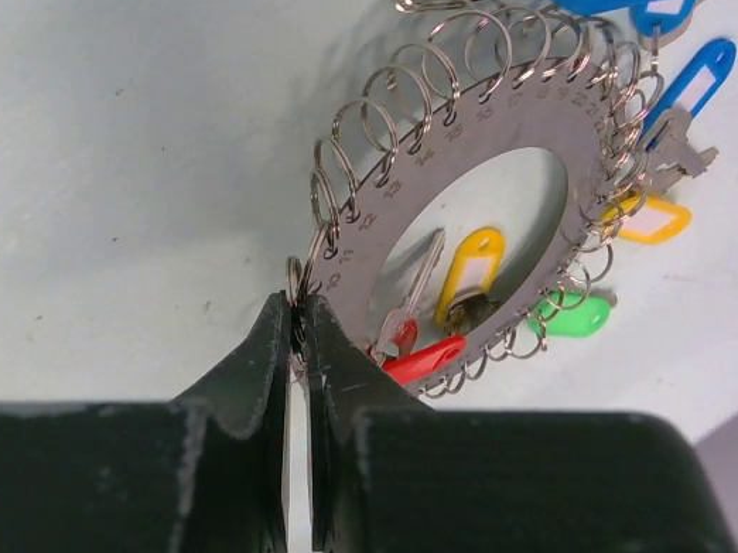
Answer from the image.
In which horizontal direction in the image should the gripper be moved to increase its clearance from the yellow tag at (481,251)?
left
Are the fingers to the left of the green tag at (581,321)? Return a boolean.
true
